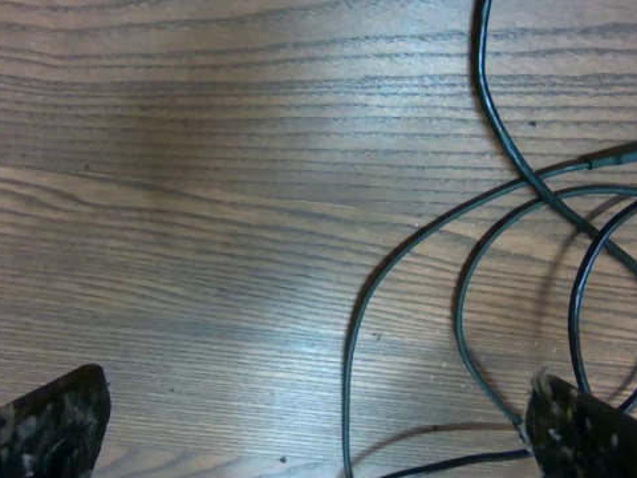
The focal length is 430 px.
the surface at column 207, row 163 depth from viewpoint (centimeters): 20
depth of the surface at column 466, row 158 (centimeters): 21
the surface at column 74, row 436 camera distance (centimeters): 8
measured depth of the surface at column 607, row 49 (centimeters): 19
